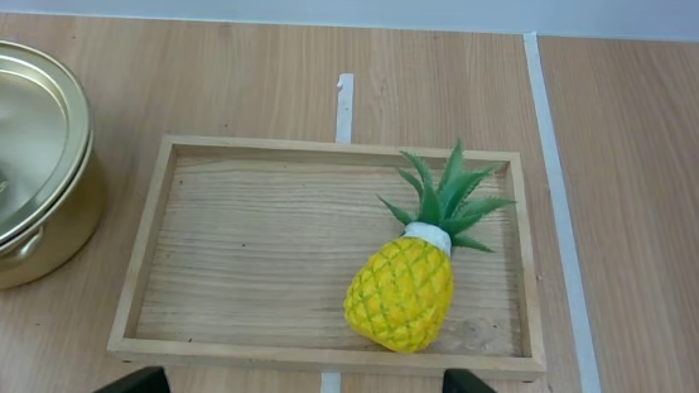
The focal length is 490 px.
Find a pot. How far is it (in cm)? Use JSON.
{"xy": [13, 164], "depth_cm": 28.7}
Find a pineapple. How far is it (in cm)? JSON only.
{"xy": [403, 286], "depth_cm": 26.7}
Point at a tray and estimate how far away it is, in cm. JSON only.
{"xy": [259, 253], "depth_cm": 33.7}
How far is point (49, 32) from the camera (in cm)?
43.2
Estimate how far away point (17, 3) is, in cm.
43.2
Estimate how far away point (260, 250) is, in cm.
33.8
